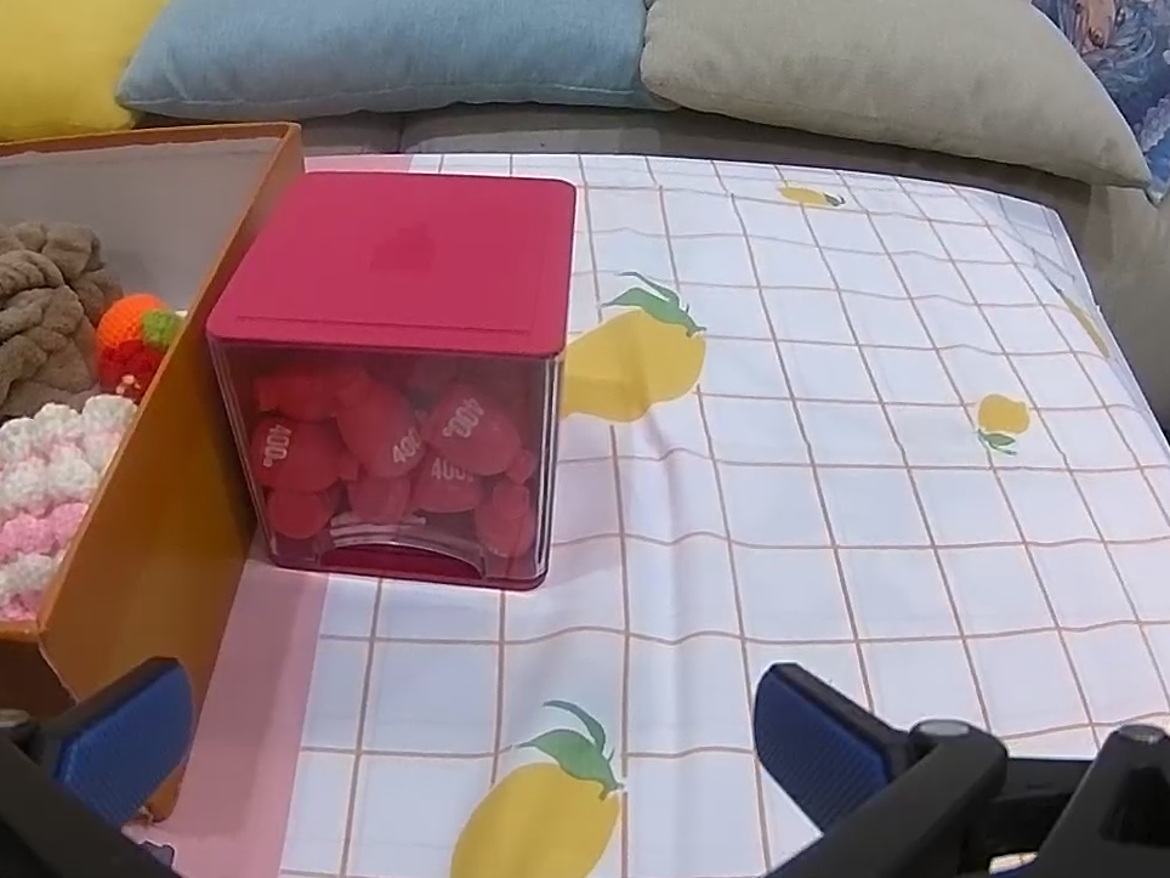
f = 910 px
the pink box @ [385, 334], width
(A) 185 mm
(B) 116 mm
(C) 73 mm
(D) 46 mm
B
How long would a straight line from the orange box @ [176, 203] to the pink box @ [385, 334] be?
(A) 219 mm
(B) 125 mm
A
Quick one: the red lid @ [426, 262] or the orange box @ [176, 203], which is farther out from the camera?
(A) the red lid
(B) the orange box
B
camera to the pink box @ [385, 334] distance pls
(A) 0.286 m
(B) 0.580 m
A
